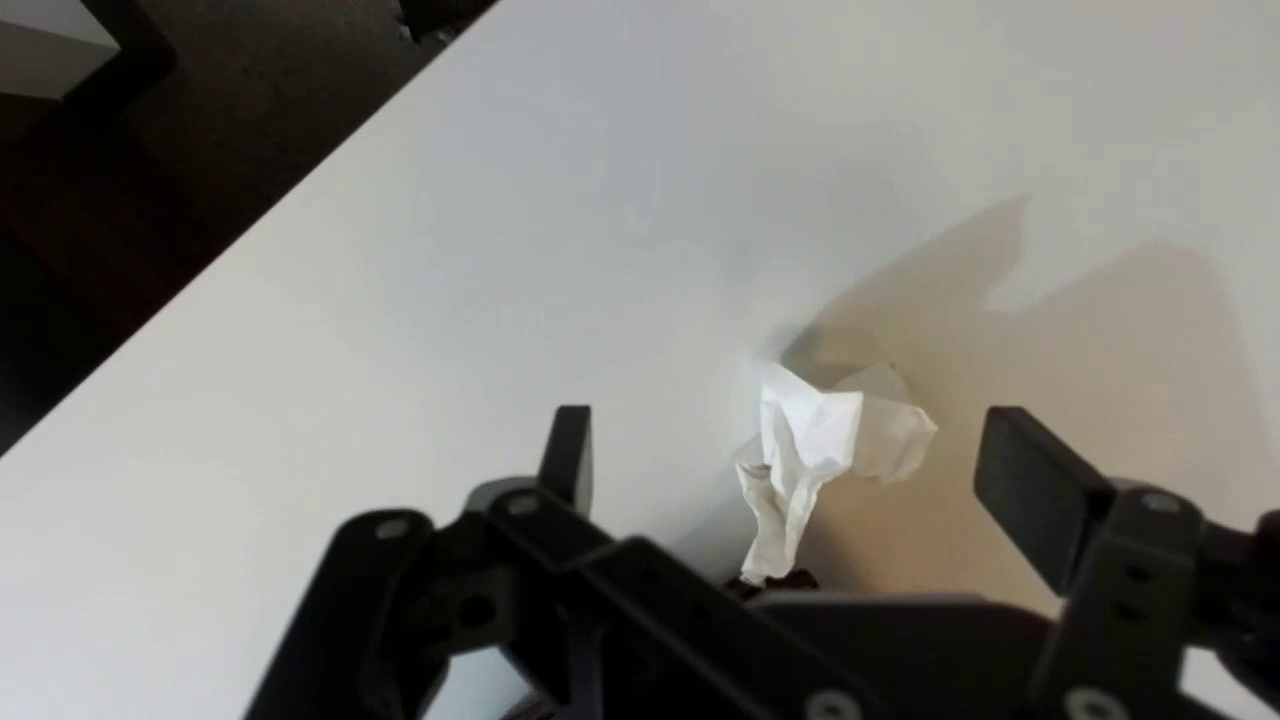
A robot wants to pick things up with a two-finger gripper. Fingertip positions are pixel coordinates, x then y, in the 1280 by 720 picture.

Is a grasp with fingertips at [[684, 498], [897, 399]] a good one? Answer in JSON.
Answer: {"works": false, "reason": "blocked"}

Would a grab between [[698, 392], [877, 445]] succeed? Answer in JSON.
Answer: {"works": true}

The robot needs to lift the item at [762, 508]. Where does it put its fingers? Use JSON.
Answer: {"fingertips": [[701, 413], [873, 453]]}

